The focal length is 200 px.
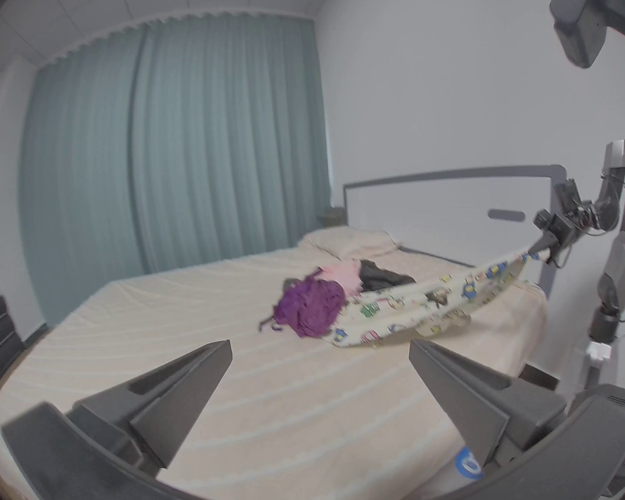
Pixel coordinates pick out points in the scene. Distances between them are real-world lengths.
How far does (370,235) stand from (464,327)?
2.753 feet

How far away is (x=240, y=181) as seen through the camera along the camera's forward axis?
158.2cm

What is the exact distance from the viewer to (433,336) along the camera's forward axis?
43.9cm

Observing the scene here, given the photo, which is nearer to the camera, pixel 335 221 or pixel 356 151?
pixel 356 151

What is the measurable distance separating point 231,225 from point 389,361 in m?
1.556

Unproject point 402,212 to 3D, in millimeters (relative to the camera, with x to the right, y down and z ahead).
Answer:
(531, -221, 1093)

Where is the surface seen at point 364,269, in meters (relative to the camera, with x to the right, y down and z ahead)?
(0.189, 0.071, 0.709)

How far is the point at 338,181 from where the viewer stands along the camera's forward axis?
1.772 metres

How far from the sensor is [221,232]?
1.593m

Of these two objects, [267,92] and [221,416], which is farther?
[267,92]

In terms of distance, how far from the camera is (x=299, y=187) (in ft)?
6.036

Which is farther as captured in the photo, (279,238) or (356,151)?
(279,238)

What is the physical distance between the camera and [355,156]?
1.450 meters

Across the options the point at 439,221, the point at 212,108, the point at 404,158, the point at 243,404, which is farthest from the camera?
the point at 212,108

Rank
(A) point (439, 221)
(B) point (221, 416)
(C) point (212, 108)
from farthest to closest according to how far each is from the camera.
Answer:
1. (C) point (212, 108)
2. (A) point (439, 221)
3. (B) point (221, 416)

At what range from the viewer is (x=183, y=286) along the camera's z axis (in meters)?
0.956

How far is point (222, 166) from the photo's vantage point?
1495 millimetres

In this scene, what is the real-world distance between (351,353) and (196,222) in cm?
156.5

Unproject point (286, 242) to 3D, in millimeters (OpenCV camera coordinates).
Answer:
(-243, -69, 1840)

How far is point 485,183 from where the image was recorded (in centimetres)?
61.5

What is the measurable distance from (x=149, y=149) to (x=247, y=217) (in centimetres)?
103.7

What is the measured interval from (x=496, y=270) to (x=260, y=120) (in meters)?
1.891

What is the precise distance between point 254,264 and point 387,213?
0.908m
